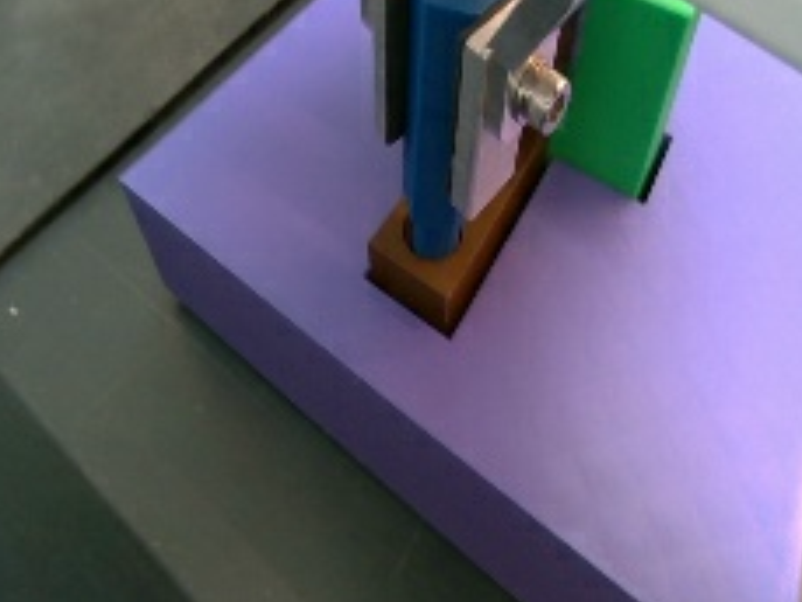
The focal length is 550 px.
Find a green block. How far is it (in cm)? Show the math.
Pixel: (635, 33)
Edges: (574, 66), (675, 94)
Size in the image = √((675 − 574)² + (94 − 66)²) = 105 px
Real size ≈ 3.2 cm
Depth = focal length × real size / size in the image = 550 × 3.2 / 105 = 16.8 cm
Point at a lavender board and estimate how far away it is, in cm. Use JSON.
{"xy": [625, 425], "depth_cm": 15.1}
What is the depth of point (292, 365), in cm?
19.0
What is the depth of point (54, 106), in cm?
26.9
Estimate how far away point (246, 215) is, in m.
0.193
